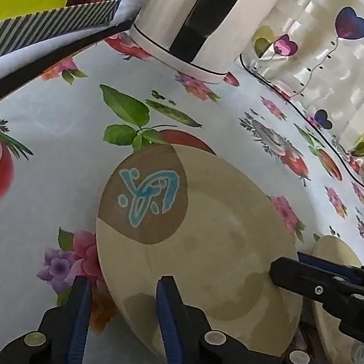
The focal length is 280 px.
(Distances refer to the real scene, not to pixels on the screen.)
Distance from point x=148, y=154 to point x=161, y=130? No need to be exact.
0.06 meters
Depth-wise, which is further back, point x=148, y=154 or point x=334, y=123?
point x=334, y=123
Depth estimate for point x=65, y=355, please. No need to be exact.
0.06 meters
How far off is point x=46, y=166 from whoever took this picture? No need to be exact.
0.15 meters
